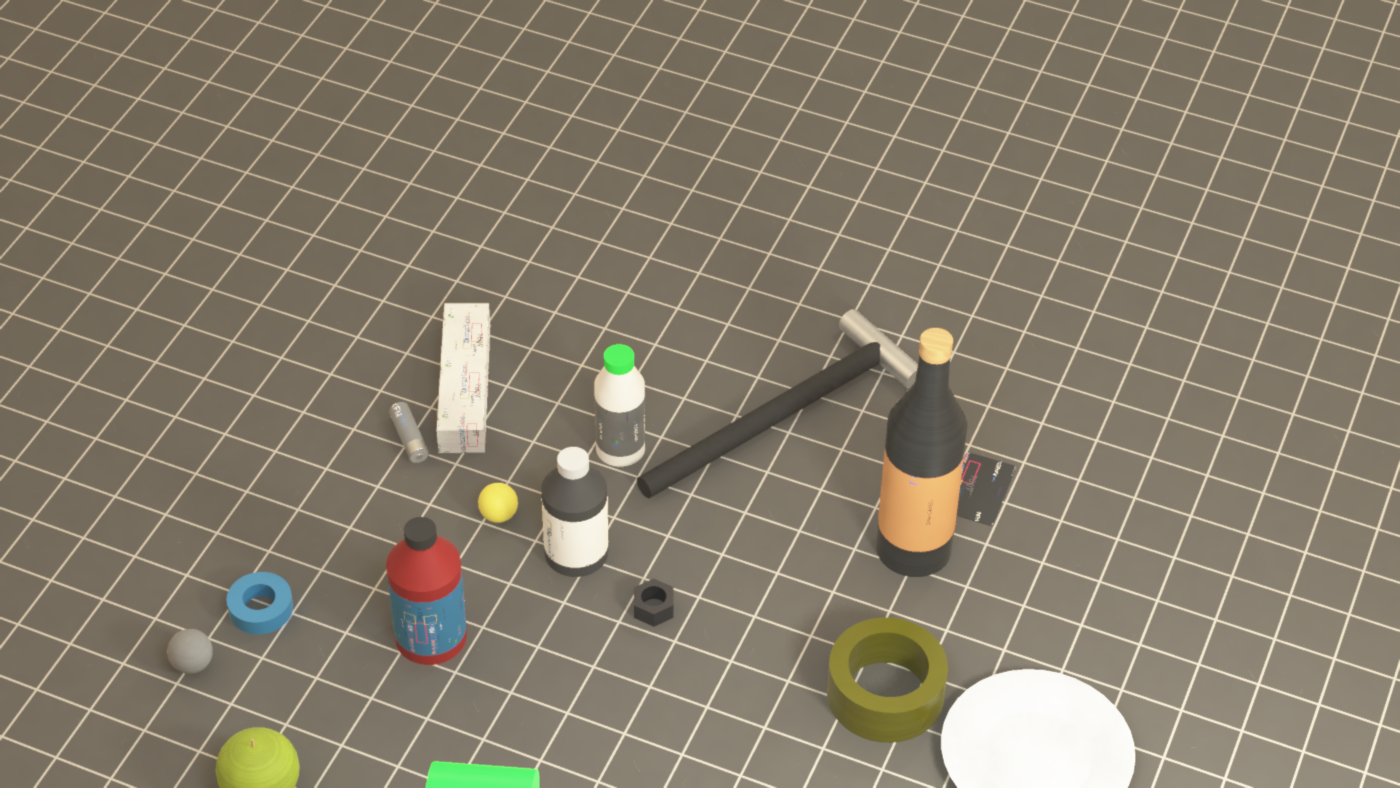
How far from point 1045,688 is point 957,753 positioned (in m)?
0.12

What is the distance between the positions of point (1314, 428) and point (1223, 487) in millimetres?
134

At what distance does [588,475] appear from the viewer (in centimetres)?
258.1

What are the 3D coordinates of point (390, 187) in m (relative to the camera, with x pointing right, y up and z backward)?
(-0.350, 0.233, -3.030)

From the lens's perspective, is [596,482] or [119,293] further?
[119,293]

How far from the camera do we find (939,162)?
3.07m

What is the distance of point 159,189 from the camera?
3024 mm

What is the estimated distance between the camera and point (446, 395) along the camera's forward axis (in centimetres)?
276.7

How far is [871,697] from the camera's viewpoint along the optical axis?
249.9cm

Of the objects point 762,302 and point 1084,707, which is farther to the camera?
point 762,302

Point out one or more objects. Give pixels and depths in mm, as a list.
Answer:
- bottle (619, 408): 2687 mm

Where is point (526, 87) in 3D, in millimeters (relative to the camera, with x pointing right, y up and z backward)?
(-204, 360, -3148)

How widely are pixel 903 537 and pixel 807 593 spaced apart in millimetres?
111

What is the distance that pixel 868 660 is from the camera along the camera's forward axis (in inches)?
101.53

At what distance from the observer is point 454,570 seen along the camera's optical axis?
98.75 inches

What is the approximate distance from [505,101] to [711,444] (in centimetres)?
60.4

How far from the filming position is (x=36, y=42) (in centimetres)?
319.4

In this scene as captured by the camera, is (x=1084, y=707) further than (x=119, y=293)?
No
